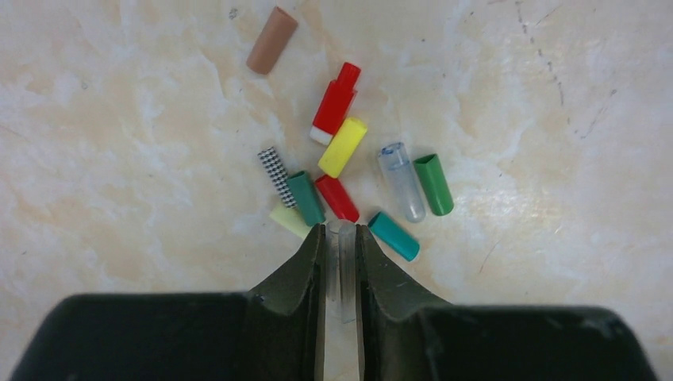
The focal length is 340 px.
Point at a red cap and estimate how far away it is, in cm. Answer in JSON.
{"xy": [340, 94], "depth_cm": 16.1}
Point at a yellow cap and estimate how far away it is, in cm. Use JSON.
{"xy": [351, 132], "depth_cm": 16.8}
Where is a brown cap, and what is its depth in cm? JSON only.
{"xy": [281, 24], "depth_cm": 15.6}
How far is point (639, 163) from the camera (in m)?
0.15
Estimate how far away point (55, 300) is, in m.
0.29
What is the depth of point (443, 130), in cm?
16.8
